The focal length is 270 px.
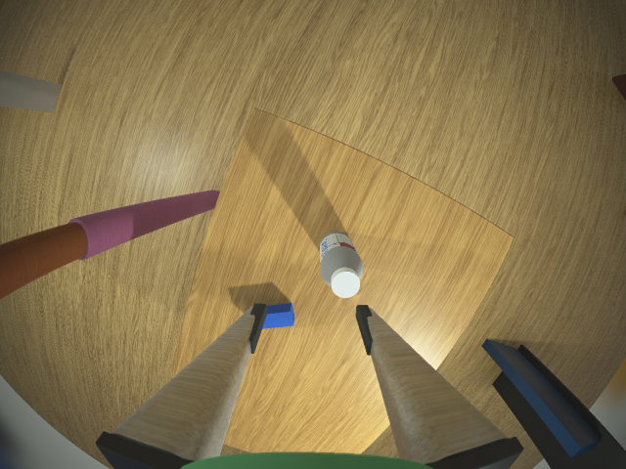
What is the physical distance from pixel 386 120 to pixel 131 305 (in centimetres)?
174.8

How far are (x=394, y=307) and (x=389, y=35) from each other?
126.6cm

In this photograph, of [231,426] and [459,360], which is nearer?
[231,426]

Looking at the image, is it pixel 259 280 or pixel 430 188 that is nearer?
pixel 430 188

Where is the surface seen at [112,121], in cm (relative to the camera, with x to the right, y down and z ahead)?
(-111.3, -62.9, 113.3)

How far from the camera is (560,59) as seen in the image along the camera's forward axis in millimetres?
977

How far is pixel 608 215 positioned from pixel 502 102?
139.6 cm

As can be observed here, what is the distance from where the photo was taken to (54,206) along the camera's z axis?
1.24m

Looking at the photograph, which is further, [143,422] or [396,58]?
[396,58]

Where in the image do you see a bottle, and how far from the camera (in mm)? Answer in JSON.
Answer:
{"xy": [340, 264], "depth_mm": 296}

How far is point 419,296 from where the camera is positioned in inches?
17.37

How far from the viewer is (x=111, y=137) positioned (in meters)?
1.15

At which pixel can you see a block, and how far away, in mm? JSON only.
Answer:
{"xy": [279, 316], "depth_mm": 418}

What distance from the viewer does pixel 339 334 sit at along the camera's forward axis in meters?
0.46

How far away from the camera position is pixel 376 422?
0.51 meters

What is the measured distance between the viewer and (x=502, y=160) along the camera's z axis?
115.5cm

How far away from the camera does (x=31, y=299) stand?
1.42m

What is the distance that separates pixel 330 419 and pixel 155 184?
4.221 ft

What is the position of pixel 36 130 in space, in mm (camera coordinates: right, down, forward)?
(-1992, -751, 1118)
